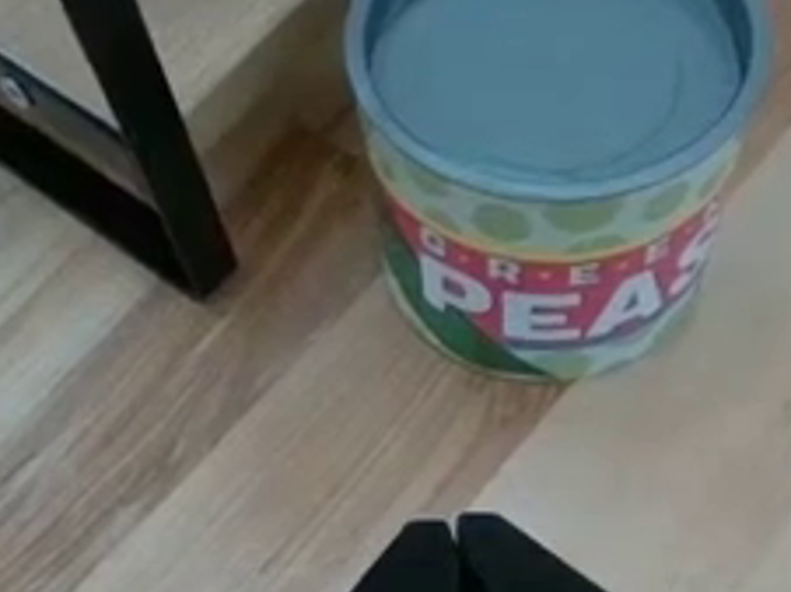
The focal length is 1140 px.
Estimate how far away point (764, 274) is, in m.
0.213
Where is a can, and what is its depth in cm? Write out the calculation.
Position in the image: (554, 43)
Edges: (373, 167), (761, 93)
Span in the image = √((761 - 373)² + (167 - 93)²) = 395 px
Real span ≈ 5.8 cm
Depth = focal length × real span / span in the image = 1140 × 5.8 / 395 = 16.7 cm
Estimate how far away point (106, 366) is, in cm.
22.2
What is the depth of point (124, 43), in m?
0.167
